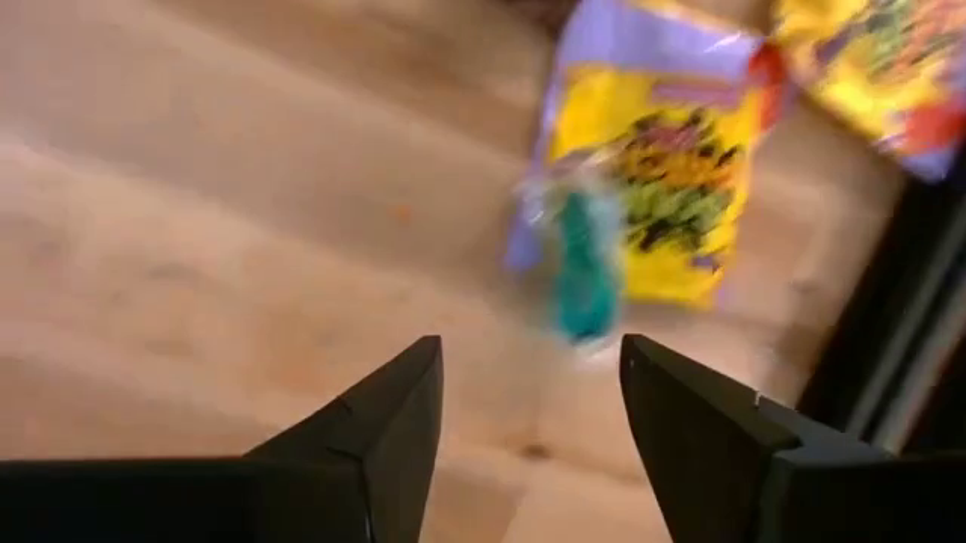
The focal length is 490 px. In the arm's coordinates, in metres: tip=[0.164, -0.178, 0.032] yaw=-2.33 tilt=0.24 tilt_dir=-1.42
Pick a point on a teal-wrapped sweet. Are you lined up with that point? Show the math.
Teal-wrapped sweet: pixel (581, 287)
Where the gripper would land: (505, 306)
Gap right in the image: about 0.022 m
Gap up in the image: about 0.007 m
Image right, in the arm's axes = (cos(yaw), sin(yaw)) = (cos(-2.33), sin(-2.33)) = (-0.688, -0.725)
Image up, in the arm's axes = (-sin(yaw), cos(yaw)) = (0.725, -0.688)
Move = gap right * image right + gap up * image up = 0.022 * (-0.688, -0.725) + 0.007 * (0.725, -0.688) = (-0.010, -0.021) m
Target = tip + move = (0.164, -0.178) + (-0.010, -0.021) = (0.154, -0.199) m
Distance to move = sqrt((-0.010)^2 + (-0.021)^2) = 0.023 m
Lined up (within 0.02 m)? 0.023 >= 0.02, so no
